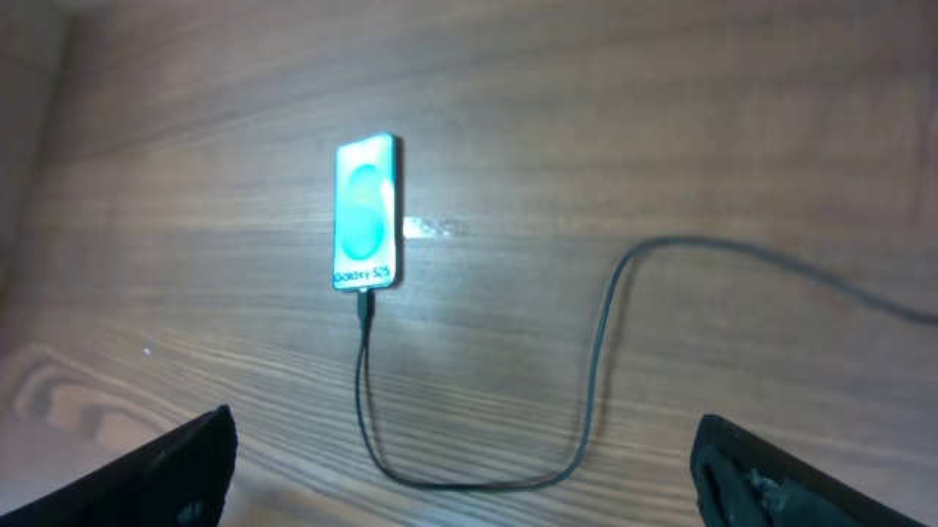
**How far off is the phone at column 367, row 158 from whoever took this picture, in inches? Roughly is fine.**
Roughly 18 in from the viewpoint.

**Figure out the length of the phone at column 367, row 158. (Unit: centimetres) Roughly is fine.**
Somewhere around 14 cm.

